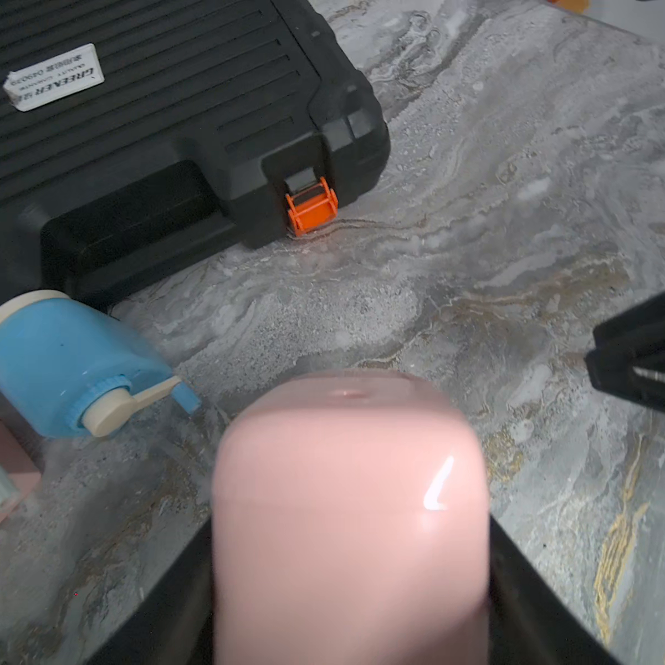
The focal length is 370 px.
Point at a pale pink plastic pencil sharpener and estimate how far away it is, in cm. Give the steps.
Pixel: (352, 504)
Opposite edges: (212, 517), (489, 517)
Apparent size = 489 - 212 = 277 px
Actual size: about 5.1 cm
Distance from the camera = focal length * actual size / apparent size = 370 * 5.1 / 277 = 6.8 cm
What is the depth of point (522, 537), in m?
0.229
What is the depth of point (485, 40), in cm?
35.6
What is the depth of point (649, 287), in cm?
27.5
